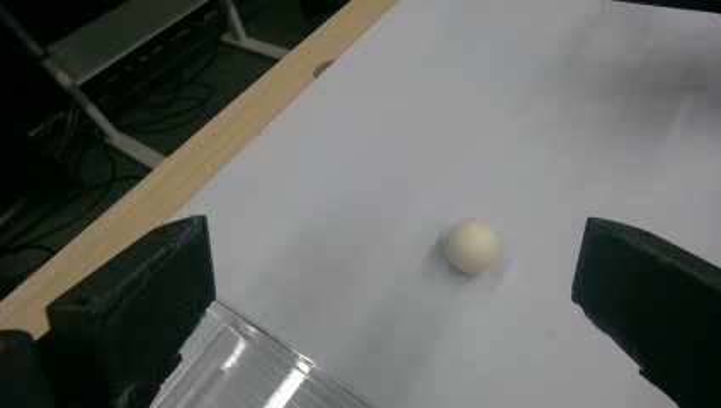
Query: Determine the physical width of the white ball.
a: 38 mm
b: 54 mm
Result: a
